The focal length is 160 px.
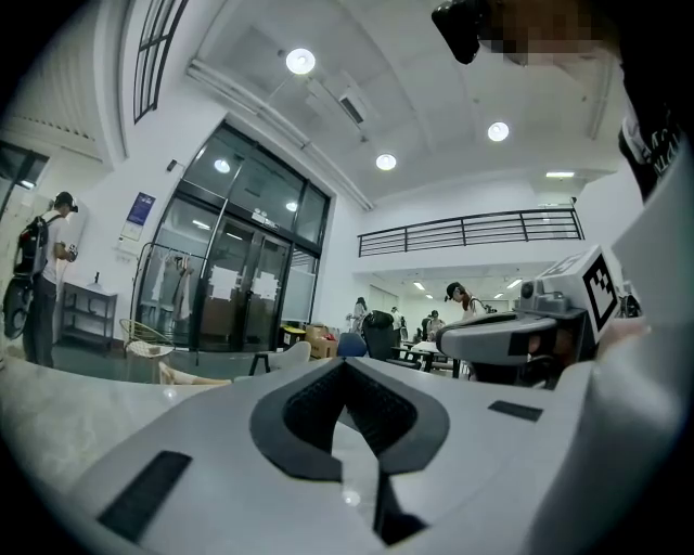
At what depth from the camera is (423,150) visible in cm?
353.1

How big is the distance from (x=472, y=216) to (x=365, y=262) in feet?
10.309

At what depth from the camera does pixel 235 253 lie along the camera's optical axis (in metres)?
2.720

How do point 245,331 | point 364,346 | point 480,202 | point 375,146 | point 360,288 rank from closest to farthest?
point 364,346 < point 245,331 < point 480,202 < point 375,146 < point 360,288

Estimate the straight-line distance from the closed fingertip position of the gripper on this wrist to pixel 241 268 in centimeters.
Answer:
331.0

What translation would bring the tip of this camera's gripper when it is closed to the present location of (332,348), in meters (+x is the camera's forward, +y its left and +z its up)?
(3.176, 0.229, -1.442)

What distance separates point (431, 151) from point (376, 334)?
492.8cm

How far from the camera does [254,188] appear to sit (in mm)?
3007

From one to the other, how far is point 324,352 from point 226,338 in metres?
1.924

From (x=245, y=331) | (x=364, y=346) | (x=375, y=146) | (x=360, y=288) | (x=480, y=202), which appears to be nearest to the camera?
(x=364, y=346)

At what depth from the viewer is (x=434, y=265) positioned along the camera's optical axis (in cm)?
365.4

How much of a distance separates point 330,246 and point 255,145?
3.085m

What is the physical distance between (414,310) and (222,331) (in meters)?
6.574

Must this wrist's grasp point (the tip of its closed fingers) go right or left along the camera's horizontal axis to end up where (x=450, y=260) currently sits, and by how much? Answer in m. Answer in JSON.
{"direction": "right", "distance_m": 2.532}

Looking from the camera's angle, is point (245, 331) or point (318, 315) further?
point (318, 315)

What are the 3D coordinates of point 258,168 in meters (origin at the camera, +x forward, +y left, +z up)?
(3.055, 1.897, 2.468)

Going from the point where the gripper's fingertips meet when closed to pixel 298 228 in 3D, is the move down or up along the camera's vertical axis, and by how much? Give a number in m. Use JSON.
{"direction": "up", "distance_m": 1.307}

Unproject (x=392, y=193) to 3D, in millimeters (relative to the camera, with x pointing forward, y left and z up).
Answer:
(5019, -1646, 2832)

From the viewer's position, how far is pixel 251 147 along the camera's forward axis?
2.845 meters

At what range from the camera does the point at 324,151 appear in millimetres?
3974

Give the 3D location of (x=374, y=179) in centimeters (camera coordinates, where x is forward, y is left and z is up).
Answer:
(476.4, -102.3, 317.4)

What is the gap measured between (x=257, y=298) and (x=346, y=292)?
2451 mm

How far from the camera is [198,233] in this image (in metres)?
2.192

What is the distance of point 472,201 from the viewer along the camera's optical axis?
3409 mm

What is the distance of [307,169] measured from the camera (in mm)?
3744

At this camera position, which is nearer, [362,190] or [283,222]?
[283,222]

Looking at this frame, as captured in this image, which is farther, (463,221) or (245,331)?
(463,221)
